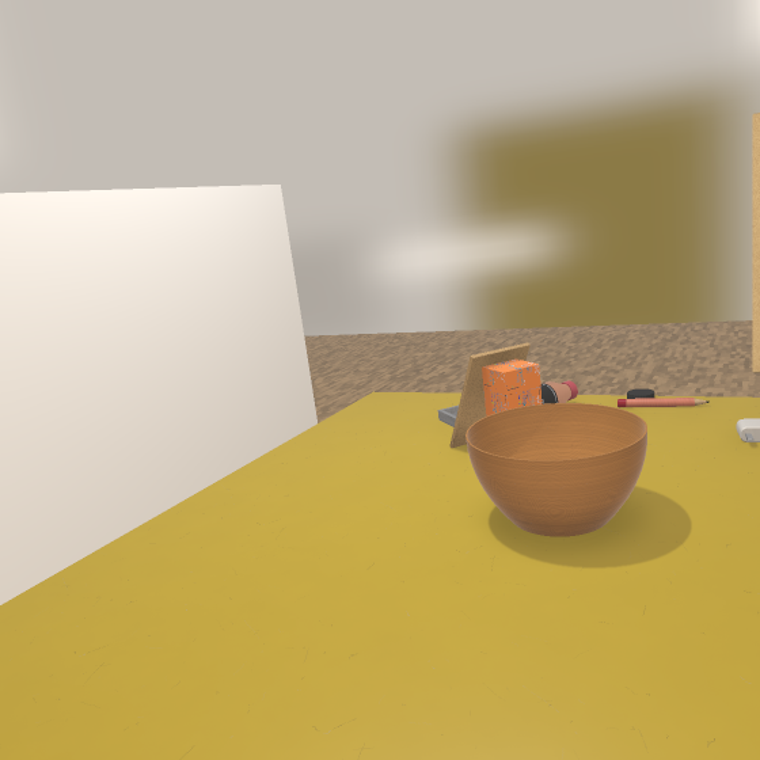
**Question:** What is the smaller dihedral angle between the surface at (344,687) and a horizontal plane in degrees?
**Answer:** 0

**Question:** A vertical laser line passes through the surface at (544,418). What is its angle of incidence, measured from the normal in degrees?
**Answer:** 83

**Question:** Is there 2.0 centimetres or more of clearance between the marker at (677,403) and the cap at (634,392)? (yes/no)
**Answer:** No.

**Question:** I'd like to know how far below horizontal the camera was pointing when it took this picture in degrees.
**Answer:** 13

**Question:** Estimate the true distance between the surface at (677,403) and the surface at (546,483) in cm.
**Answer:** 48.0

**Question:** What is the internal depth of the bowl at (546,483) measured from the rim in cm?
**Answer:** 9.1

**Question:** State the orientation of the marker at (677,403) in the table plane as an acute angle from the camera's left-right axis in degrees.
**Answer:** 22

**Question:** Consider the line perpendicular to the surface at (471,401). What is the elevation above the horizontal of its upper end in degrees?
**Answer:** 29

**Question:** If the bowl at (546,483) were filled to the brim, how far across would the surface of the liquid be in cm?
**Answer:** 17.6

